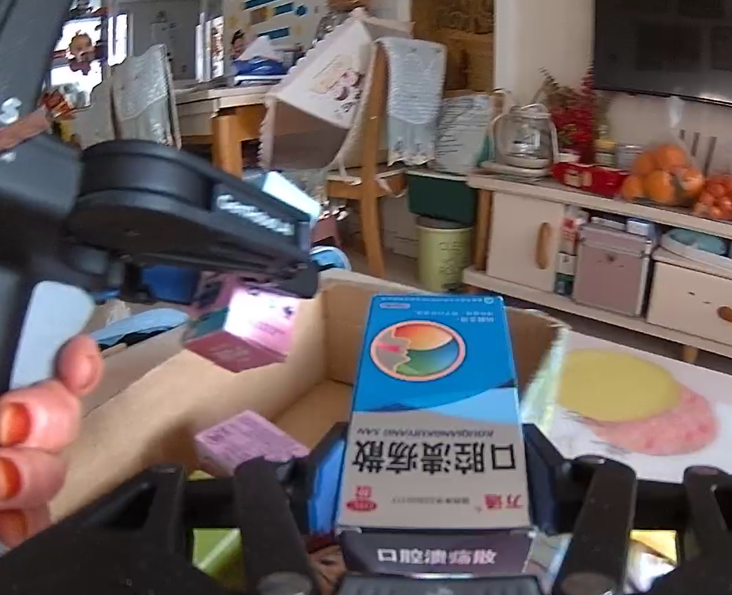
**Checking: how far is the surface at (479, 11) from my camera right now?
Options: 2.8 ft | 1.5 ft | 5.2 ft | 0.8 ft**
5.2 ft

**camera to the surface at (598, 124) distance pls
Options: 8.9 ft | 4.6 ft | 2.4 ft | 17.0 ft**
4.6 ft

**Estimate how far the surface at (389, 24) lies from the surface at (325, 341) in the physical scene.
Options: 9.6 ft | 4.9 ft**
4.9 ft

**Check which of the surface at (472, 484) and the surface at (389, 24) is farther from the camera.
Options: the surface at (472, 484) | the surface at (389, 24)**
the surface at (389, 24)

